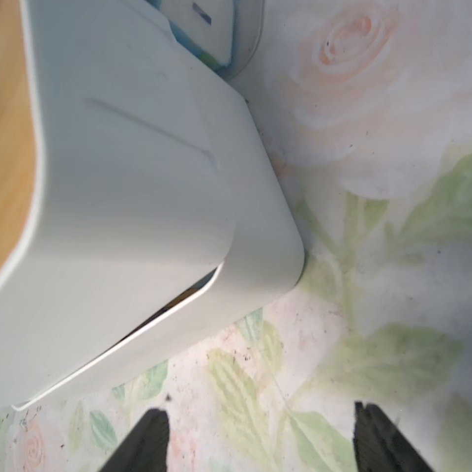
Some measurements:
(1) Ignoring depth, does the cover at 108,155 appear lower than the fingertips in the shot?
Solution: no
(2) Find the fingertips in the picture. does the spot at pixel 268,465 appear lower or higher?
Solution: lower
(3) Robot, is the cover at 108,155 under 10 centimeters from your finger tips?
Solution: yes
